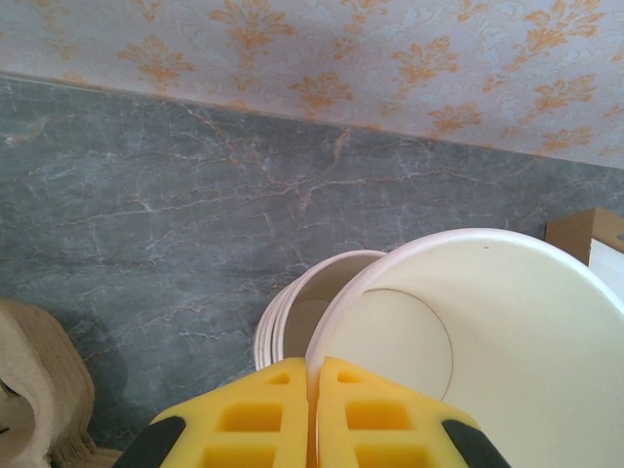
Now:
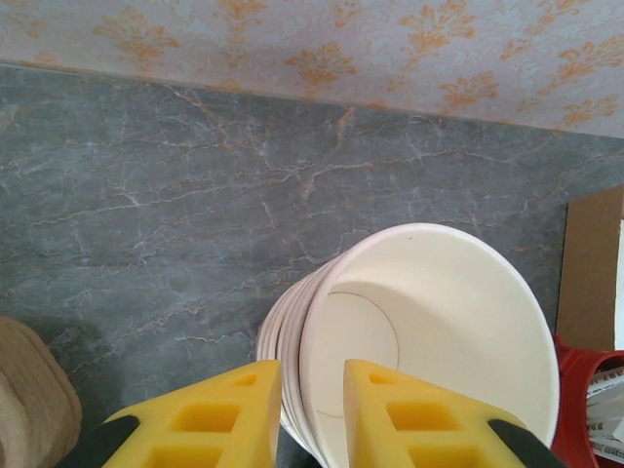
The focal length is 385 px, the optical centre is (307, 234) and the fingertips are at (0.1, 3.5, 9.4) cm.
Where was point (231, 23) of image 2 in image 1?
[242, 53]
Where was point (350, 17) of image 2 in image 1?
[347, 51]
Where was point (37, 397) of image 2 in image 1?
[61, 373]
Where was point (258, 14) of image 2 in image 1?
[266, 45]
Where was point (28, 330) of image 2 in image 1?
[51, 317]
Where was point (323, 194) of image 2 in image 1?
[319, 207]
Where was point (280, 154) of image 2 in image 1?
[281, 169]
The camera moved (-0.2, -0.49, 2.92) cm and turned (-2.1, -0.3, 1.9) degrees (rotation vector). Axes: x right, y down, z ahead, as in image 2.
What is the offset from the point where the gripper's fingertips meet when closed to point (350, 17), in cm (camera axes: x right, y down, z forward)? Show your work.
In image 1: (347, 51)
Lens distortion: small
With the camera's turn undone = (347, 51) rotated by (2.1, 0.3, -1.9) degrees = (343, 32)
Disparity in y = 32 - 17 = 15 px
Pixels from centre = 32 - 234 = -202 px
Depth = (focal length * move down - pixels from centre * move ahead) / disparity = (385 * (-0.49) - (-202) * 2.92) / 15 = (-188.65 - (-589.84)) / 15 = 401.19 / 15 = 26.7 cm
Right of the camera ~ 3.0 cm
Down from the camera ~ -15.3 cm
Offset = (right, down, depth) - fingertips = (3.0, -15.3, 26.7) - (0.1, 3.5, 9.4) = (2.9, -18.8, 17.3) cm
Between the fingers? no
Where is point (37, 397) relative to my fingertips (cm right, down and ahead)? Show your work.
In image 1: (61, 373)
Lens distortion: small
With the camera's turn undone = (61, 373) rotated by (2.1, 0.3, -1.9) degrees = (71, 365)
Disparity in x = 71 - 37 = 34 px
Pixels from centre = 71 - 307 = -236 px
Depth = (focal length * move right - pixels from centre * move ahead) / disparity = (385 * (-0.2) - (-236) * 2.92) / 34 = (-77 - (-689.12)) / 34 = 612.12 / 34 = 18.0 cm
Right of the camera ~ -12.8 cm
Down from the camera ~ 7.7 cm
Offset = (right, down, depth) - fingertips = (-12.8, 7.7, 18.0) - (0.1, 3.5, 9.4) = (-12.9, 4.2, 8.6) cm
Between the fingers? no
